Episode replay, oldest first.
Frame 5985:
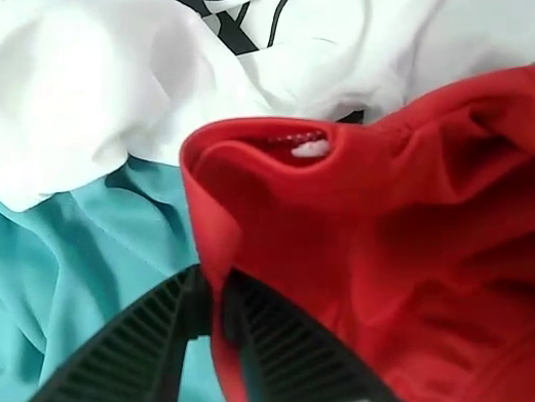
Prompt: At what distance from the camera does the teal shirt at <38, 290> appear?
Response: 0.185 m

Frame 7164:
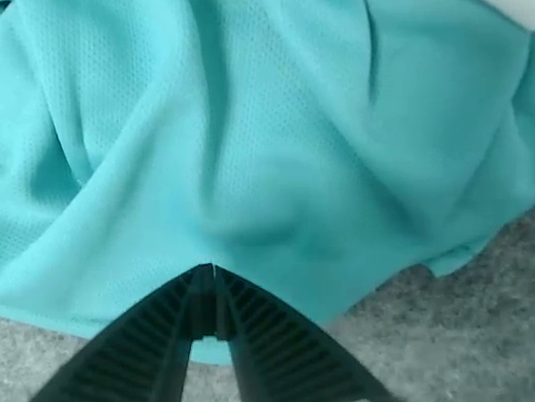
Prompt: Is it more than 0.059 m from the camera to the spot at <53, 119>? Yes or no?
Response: yes

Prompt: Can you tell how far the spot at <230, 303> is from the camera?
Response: 0.111 m

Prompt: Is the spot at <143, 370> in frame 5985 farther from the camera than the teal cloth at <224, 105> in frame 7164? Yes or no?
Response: no

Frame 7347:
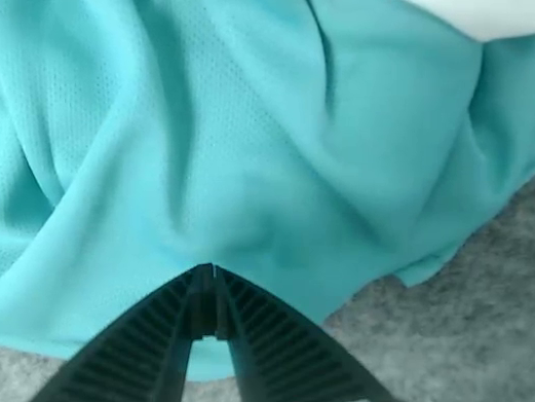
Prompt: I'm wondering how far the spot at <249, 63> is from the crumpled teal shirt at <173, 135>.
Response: 0.025 m

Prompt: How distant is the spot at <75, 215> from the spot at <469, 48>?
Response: 0.098 m

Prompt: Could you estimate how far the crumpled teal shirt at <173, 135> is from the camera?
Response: 0.108 m

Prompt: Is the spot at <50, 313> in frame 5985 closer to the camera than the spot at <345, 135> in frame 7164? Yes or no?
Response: no

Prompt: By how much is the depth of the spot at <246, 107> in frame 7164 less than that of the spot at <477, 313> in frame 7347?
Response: 0.026 m

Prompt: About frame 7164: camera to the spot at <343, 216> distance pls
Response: 0.117 m

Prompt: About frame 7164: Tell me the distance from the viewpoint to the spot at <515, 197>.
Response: 0.114 m

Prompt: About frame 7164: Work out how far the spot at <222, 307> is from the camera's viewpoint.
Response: 0.114 m

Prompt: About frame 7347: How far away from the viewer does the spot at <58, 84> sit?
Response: 0.115 m

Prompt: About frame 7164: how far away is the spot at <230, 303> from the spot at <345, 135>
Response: 0.048 m

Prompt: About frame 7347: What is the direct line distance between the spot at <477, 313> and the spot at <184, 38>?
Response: 0.110 m

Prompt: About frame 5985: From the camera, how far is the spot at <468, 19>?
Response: 0.155 m

